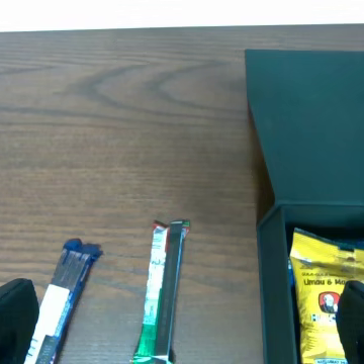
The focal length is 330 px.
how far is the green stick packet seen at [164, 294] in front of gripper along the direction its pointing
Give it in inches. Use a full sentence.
In the pointing direction, the distance still to close between the jaws and the green stick packet seen at [164, 294] is 6.3 in.
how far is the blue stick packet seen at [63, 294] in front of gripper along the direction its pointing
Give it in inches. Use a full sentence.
In the pointing direction, the distance still to close between the jaws and the blue stick packet seen at [63, 294] is 6.2 in.
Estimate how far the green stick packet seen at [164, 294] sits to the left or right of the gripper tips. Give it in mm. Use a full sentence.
The arm's lateral step to align the jaws with the green stick packet seen at [164, 294] is 19 mm left.
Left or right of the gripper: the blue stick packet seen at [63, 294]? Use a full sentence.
To center on the blue stick packet seen at [63, 294], the arm must translate left.
